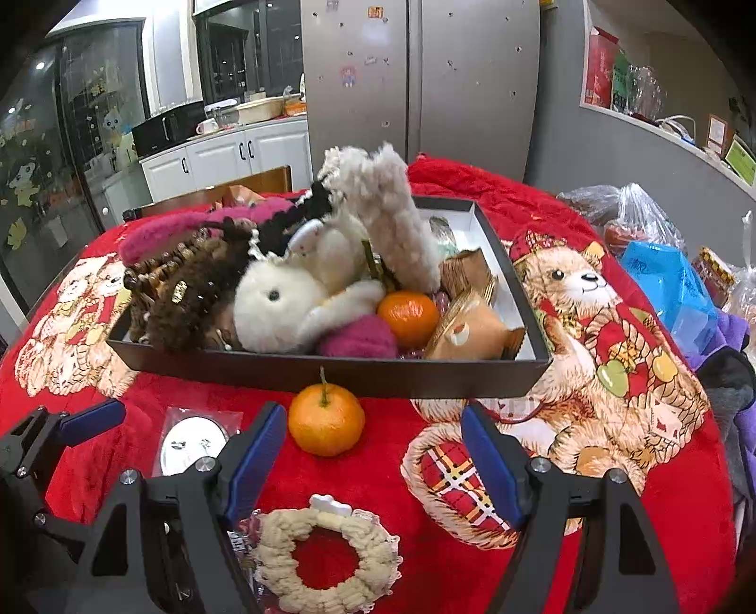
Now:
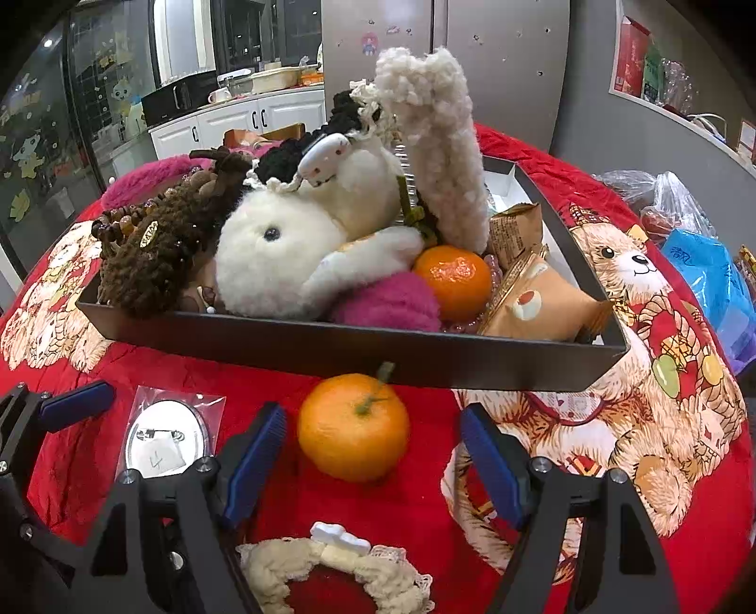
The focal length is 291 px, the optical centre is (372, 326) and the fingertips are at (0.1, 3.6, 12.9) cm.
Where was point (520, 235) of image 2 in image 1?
[466, 275]
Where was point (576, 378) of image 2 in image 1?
[511, 386]
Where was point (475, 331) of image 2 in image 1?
[423, 356]
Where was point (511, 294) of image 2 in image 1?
[451, 325]
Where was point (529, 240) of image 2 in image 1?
[473, 278]
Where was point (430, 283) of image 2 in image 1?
[388, 323]
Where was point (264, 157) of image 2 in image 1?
[262, 229]
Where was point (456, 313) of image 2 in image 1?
[411, 342]
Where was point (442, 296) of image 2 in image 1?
[398, 331]
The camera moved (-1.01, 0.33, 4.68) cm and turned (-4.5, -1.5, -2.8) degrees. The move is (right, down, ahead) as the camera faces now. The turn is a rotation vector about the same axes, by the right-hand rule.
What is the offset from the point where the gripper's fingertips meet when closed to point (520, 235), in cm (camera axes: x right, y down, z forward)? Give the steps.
Match in image 1: (466, 275)
Lens distortion: too large to triangulate
Depth by eye ≈ 14.1 cm
Right of the camera ≈ 8.2 cm
Down from the camera ≈ -5.0 cm
From the fingertips = (right, down, depth) - fingertips = (8.2, -5.0, 14.1) - (0.1, 3.6, 12.9) = (8.1, -8.6, 1.2) cm
Between the fingers? no
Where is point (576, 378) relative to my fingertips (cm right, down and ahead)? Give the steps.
Match in image 1: (511, 386)
Lens distortion: too large to triangulate
Depth by eye ≈ 10.9 cm
Right of the camera ≈ 9.5 cm
Down from the camera ≈ 2.4 cm
From the fingertips = (right, down, depth) - fingertips = (9.5, 2.4, 10.9) - (0.1, 3.6, 12.9) = (9.4, -1.2, -2.0) cm
Between the fingers? no
